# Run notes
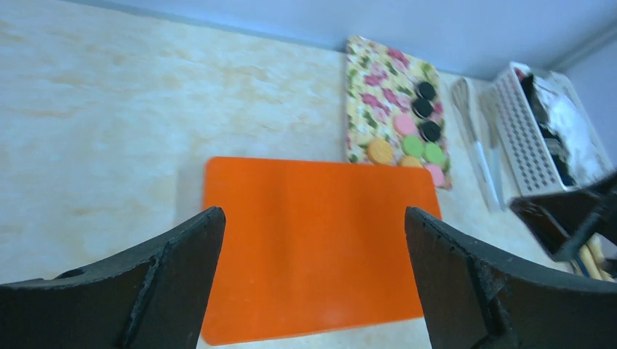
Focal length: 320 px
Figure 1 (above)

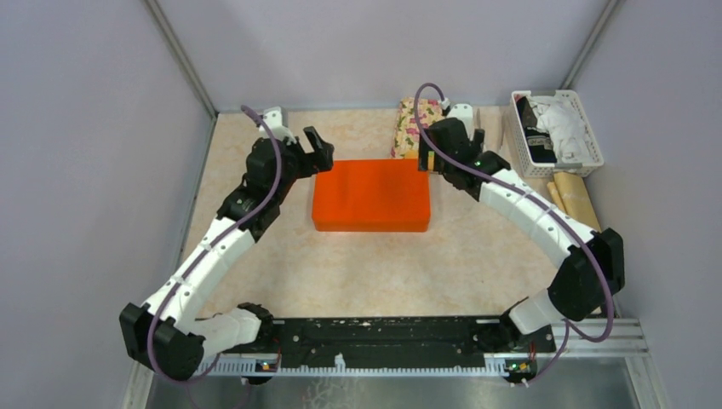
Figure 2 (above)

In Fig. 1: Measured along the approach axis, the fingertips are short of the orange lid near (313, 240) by 9.5 cm.
